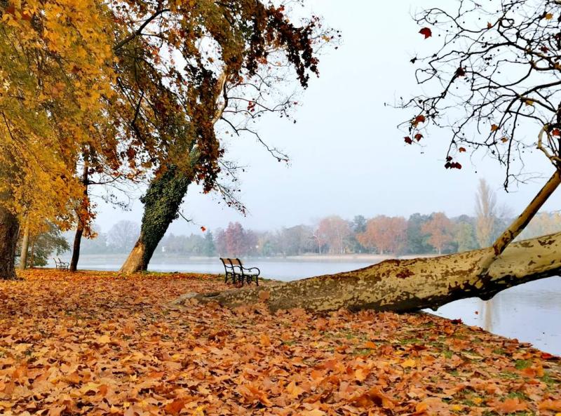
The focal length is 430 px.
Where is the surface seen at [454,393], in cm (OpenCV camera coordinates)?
(159, 170, 397)

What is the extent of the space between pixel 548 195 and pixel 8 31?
8.55m

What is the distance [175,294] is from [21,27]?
6.77 metres

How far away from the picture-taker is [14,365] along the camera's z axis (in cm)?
426

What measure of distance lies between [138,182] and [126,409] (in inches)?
626

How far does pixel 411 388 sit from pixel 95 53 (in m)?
5.90

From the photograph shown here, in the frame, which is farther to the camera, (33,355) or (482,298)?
(482,298)

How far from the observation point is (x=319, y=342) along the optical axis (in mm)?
5922

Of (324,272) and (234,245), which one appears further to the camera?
(234,245)

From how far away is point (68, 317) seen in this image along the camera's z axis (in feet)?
22.7

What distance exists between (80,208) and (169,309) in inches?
292

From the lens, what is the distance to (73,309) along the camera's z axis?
771cm

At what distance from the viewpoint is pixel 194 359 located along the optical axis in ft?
15.4

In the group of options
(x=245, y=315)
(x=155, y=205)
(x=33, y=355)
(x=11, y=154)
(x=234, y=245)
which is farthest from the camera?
(x=234, y=245)

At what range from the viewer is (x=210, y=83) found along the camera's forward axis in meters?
10.3

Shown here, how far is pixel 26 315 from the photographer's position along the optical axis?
7.06 metres

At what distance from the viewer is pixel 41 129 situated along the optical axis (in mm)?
7695

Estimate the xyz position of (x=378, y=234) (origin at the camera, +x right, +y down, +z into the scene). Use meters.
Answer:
(12.22, 3.33, 54.25)

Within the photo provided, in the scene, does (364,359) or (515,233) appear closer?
(364,359)

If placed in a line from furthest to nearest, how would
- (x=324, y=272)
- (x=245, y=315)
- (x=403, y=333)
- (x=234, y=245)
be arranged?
1. (x=234, y=245)
2. (x=324, y=272)
3. (x=245, y=315)
4. (x=403, y=333)

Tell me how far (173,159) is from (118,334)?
5.81 metres

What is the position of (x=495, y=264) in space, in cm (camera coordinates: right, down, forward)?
(369, 98, 746)

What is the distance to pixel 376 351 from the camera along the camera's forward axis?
217 inches
